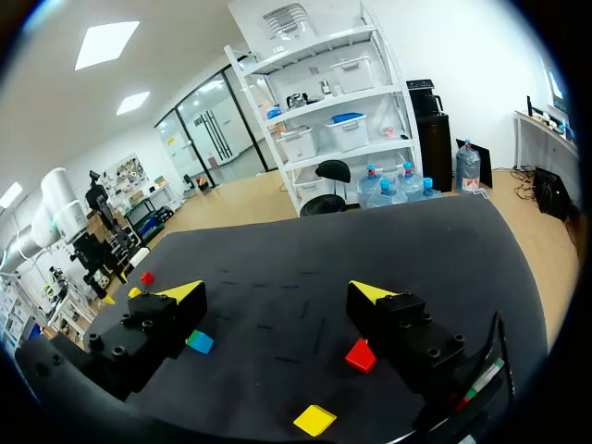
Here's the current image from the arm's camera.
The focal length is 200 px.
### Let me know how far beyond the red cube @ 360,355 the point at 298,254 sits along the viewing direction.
9.1 in

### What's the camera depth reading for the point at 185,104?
129.8 in

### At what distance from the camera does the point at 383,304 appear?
2.7 in

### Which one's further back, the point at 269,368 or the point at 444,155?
the point at 444,155

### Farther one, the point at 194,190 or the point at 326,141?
the point at 194,190

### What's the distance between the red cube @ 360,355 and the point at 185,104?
179.5 in

